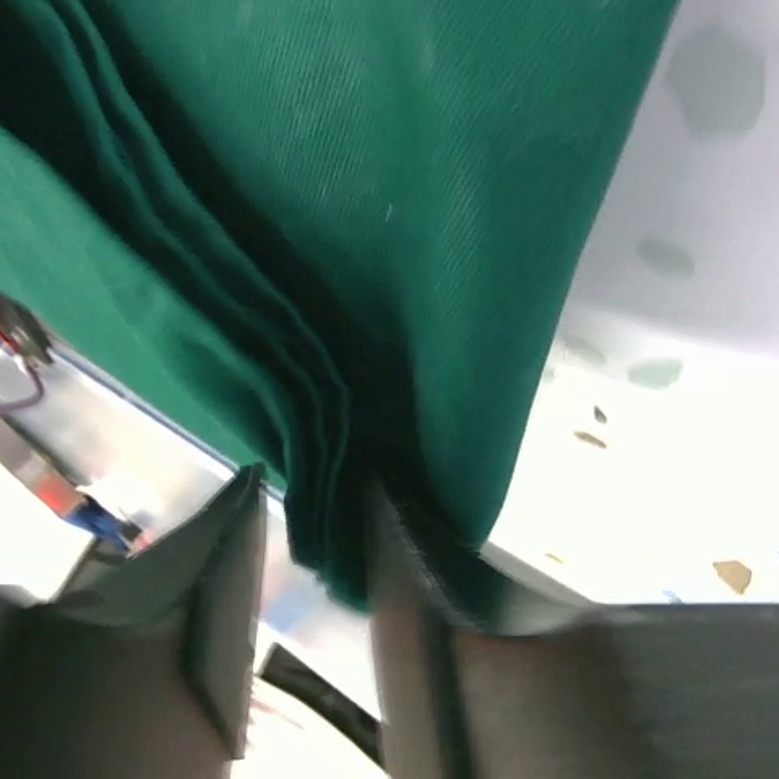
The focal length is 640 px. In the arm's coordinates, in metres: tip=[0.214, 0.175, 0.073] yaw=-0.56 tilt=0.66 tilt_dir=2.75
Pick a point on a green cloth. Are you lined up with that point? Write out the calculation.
Green cloth: pixel (302, 215)
Where the gripper would land if it went straight down: (453, 311)
Gap right in the image ~ -0.020 m
Gap up in the image ~ 0.051 m
Image right, in the arm's axes = (cos(yaw), sin(yaw)) = (cos(-0.56), sin(-0.56)) = (0.847, -0.531)
Image up, in the arm's axes = (-sin(yaw), cos(yaw)) = (0.531, 0.847)
Move = gap right * image right + gap up * image up = -0.020 * (0.847, -0.531) + 0.051 * (0.531, 0.847) = (0.010, 0.054) m
Goal = tip + move = (0.214, 0.175) + (0.010, 0.054) = (0.224, 0.229) m
Distance to move = sqrt(0.010**2 + 0.054**2) = 0.055 m
Lined up (within 0.02 m)? 0.055 >= 0.02, so no
